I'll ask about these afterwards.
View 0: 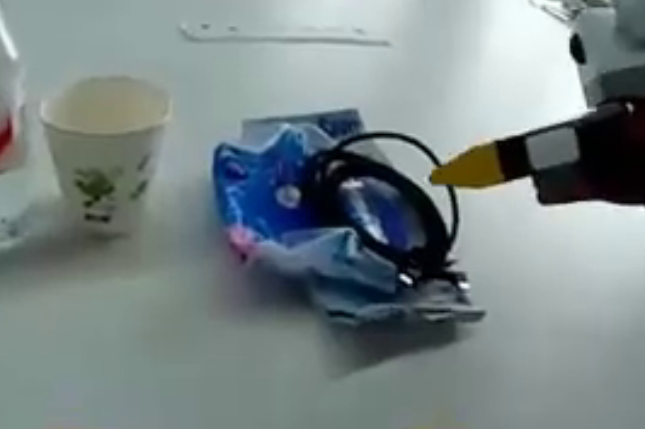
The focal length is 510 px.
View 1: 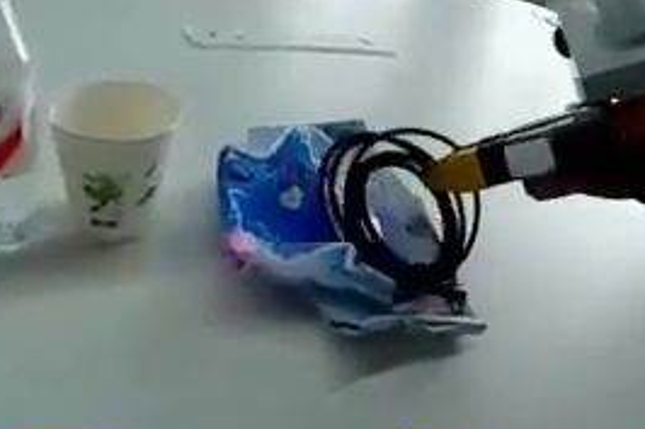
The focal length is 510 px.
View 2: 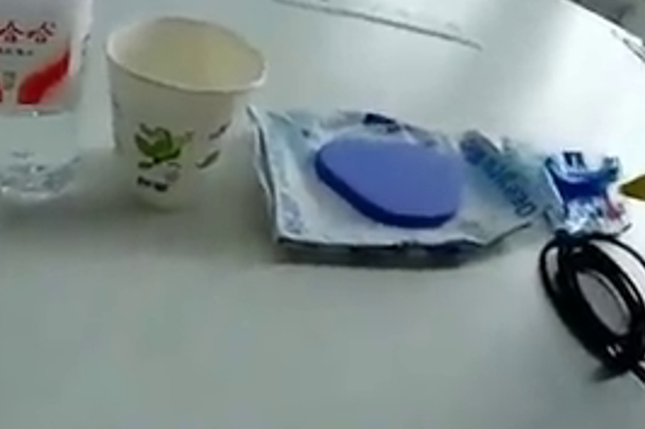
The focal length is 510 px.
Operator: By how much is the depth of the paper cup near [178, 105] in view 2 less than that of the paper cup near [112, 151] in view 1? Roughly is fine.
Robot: 45 mm
